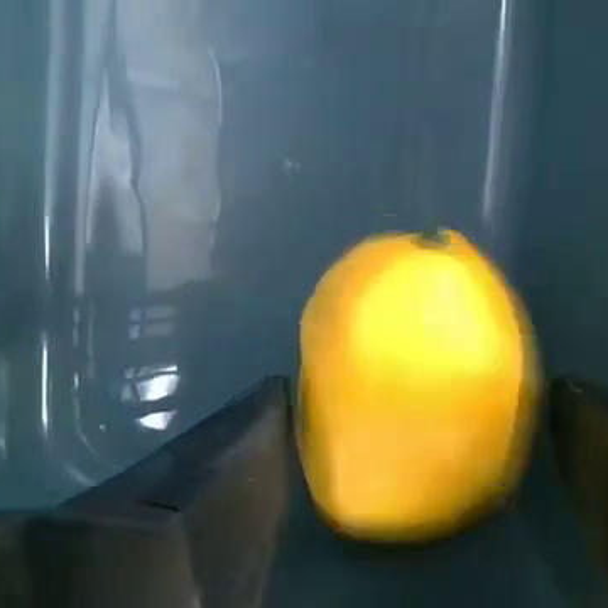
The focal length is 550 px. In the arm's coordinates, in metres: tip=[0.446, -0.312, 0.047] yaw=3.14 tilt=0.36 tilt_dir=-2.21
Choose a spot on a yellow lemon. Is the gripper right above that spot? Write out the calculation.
Yellow lemon: pixel (418, 387)
Where the gripper would land: (434, 400)
Error right in the picture ≈ -0.006 m
Error up in the picture ≈ 0.005 m
Picture right, in the arm's axes = (cos(yaw), sin(yaw)) = (cos(3.14), sin(3.14)) = (-1.000, 0.002)
Picture up, in the arm's axes = (-sin(yaw), cos(yaw)) = (-0.002, -1.000)
Move = error right × picture right + error up × picture up = -0.006 × (-1.000, 0.002) + 0.005 × (-0.002, -1.000) = (0.006, -0.005) m
Target = tip + move = (0.446, -0.312) + (0.006, -0.005) = (0.452, -0.317) m
Distance to move = √(0.006² + (-0.005)²) = 0.008 m
Lined up (within 0.02 m)? 0.008 < 0.02, so yes
